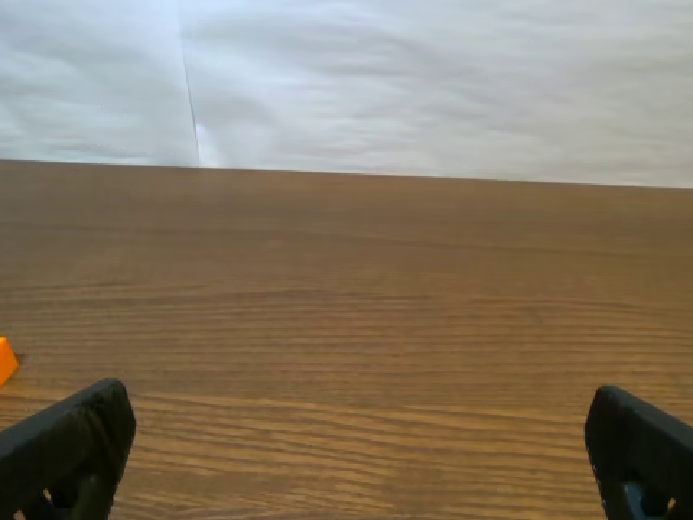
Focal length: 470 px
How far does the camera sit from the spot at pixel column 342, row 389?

Approx. 32.2 cm

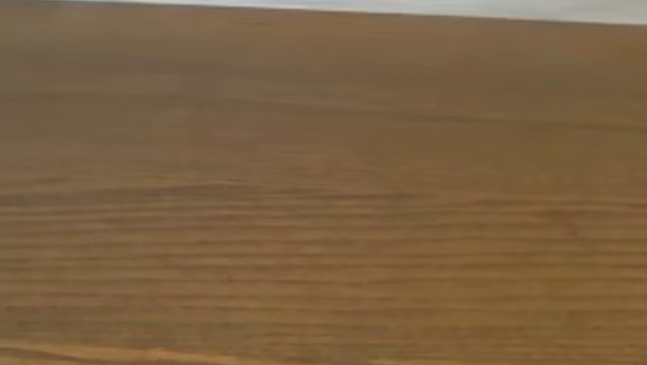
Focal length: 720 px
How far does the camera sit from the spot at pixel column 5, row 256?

Approx. 35.6 cm

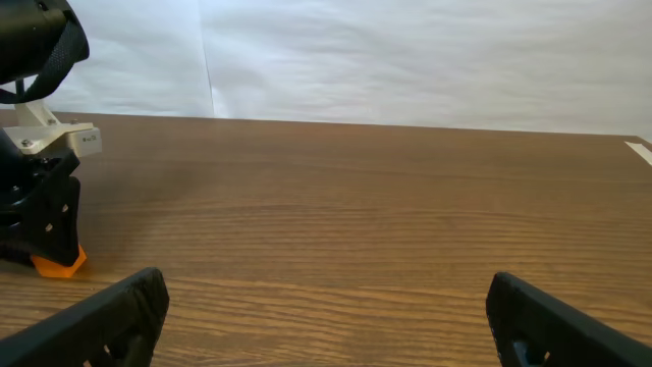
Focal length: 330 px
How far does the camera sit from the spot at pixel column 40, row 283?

Approx. 30.3 cm

